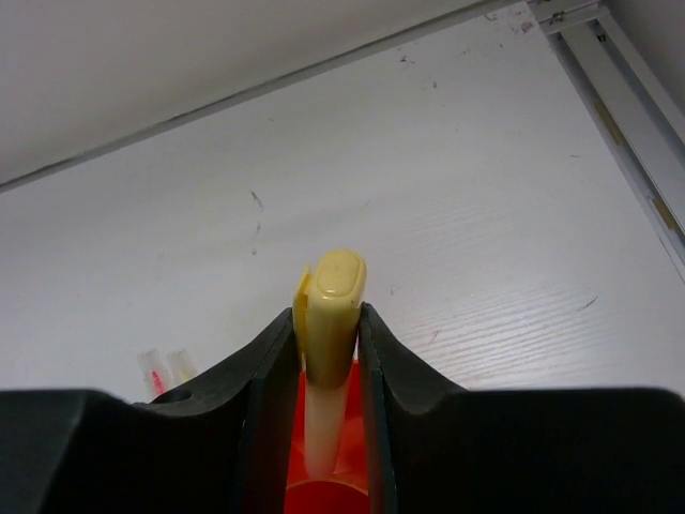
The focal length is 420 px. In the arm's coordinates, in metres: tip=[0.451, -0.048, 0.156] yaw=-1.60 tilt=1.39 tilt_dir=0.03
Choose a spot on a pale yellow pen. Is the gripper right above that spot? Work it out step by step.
Pale yellow pen: at (333, 292)
Going straight down, the gripper lands at: (329, 314)
Error right in the picture ≈ 0.013 m
Error up in the picture ≈ -0.009 m, after correcting for the viewing angle (in raw pixels, the point is above the landing spot)
Picture right, in the arm's axes = (cos(yaw), sin(yaw)) = (cos(-1.60), sin(-1.60)) = (-0.029, -1.000)
Picture up, in the arm's axes = (-sin(yaw), cos(yaw)) = (1.000, -0.029)
Move = error right × picture right + error up × picture up = 0.013 × (-0.029, -1.000) + (-0.009) × (1.000, -0.029) = (-0.009, -0.013) m
Target = tip + move = (0.451, -0.048) + (-0.009, -0.013) = (0.442, -0.061) m
Length of the move = √((-0.009)² + (-0.013)²) = 0.016 m
Lined up (within 0.02 m)? 0.016 < 0.02, so yes
